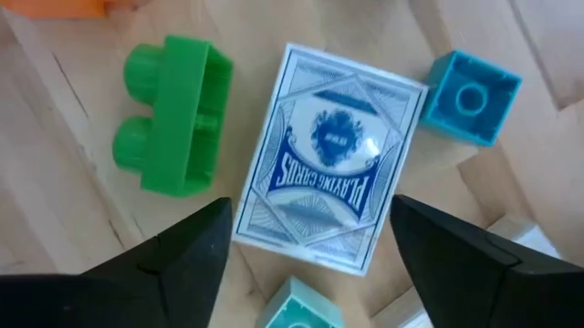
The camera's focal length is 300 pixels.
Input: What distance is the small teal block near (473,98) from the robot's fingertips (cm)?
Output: About 8.3 cm
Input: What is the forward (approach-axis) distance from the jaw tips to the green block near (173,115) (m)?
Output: About 0.020 m
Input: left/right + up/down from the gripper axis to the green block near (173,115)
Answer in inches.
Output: Left: 2.2 in / up: 1.3 in
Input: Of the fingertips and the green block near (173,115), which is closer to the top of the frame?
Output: The green block near (173,115)
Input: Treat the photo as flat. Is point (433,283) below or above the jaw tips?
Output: Below
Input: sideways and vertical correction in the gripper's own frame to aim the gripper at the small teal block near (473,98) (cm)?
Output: Right: 6.7 cm / up: 3.7 cm
